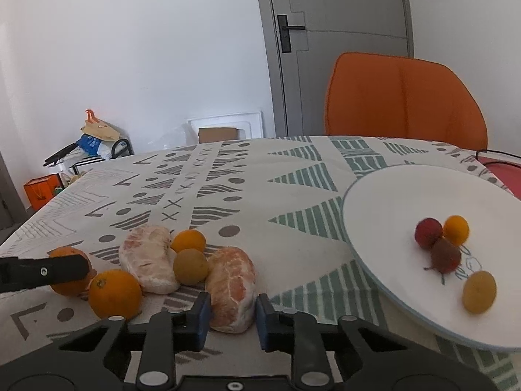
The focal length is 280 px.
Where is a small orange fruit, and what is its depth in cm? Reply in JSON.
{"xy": [188, 241], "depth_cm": 21.4}
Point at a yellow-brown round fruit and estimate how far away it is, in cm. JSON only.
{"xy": [190, 267], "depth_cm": 18.4}
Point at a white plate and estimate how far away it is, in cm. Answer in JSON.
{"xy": [382, 211], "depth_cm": 19.8}
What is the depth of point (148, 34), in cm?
129.1
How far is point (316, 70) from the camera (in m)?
1.300
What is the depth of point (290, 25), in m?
1.163
